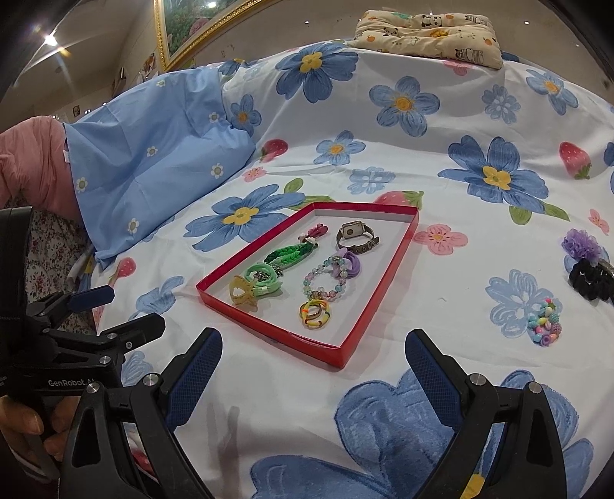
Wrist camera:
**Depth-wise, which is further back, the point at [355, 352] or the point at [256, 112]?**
point at [256, 112]

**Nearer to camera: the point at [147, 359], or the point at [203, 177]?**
point at [147, 359]

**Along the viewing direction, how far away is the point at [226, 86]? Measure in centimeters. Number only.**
71.6

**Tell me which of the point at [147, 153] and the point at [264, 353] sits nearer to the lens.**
point at [264, 353]

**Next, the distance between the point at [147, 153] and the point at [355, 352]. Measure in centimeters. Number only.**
90.6

